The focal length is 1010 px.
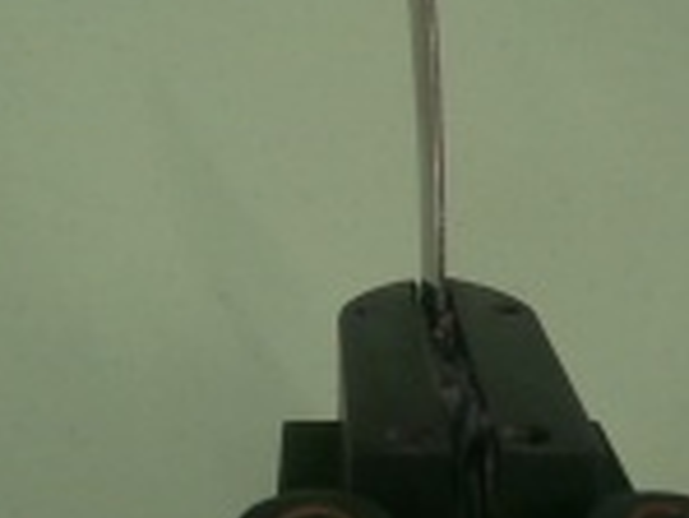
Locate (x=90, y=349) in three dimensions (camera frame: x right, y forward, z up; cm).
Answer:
(-4.6, 18.0, -1.6)

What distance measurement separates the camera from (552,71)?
0.191 meters

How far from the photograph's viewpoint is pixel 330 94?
0.639 feet

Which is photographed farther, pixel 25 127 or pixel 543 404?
pixel 25 127

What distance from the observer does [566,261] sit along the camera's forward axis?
177 mm

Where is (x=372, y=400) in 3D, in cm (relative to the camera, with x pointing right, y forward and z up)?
(0.2, 8.6, -1.2)

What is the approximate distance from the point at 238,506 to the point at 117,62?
0.304ft

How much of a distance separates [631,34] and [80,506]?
0.434 ft

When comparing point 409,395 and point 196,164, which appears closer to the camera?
point 409,395

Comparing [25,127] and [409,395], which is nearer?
[409,395]

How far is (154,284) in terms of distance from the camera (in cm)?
18.4

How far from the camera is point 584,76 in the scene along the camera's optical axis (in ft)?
0.623

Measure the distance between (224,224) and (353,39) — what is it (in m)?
0.045

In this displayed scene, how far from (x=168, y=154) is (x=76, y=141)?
19 millimetres

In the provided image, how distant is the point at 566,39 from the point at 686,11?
2.3cm

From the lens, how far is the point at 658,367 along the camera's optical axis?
0.168 meters

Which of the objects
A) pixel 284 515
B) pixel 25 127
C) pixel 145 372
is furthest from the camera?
pixel 25 127

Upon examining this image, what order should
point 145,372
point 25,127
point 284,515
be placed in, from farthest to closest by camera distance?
point 25,127 → point 145,372 → point 284,515

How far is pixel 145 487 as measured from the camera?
17.0 centimetres

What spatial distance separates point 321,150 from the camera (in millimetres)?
190

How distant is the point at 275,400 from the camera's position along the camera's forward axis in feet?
0.569

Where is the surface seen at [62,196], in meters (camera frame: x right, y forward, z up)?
(-0.054, 0.193, 0.012)

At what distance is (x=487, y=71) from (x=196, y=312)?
0.233 ft
